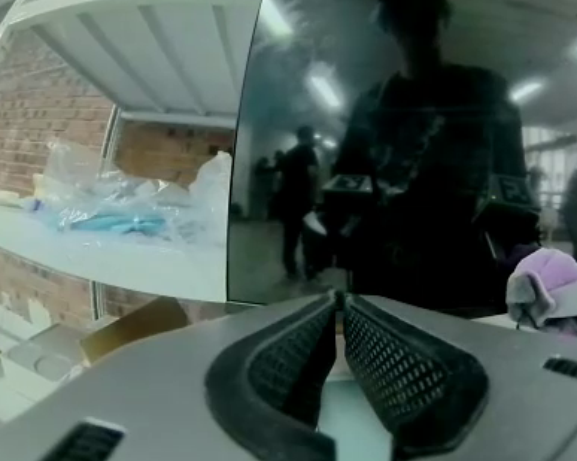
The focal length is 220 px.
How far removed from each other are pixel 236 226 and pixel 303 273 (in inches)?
2.88

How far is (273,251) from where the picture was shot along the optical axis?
0.675ft

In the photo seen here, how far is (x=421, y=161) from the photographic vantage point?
0.161 meters

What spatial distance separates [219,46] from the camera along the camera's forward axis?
41.2 centimetres

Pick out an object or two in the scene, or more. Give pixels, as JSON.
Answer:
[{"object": "cloth", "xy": [547, 284]}]

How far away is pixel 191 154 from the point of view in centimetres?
91.9

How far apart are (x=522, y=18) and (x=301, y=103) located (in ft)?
1.008

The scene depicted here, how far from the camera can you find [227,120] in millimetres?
847

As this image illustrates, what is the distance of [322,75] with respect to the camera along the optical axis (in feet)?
0.569

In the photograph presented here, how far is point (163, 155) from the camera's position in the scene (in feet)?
3.009

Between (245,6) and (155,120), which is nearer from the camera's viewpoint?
(245,6)

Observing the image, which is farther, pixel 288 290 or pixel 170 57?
pixel 170 57

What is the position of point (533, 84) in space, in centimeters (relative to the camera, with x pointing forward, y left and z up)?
(11.6, -25.3, 14.6)

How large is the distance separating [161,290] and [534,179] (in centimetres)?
42.1

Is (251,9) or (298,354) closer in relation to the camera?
(298,354)

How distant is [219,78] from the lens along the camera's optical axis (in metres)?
0.562

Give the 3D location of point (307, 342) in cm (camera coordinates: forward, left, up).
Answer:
(9.3, -0.7, -4.7)

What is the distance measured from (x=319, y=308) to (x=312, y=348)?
0.059 ft
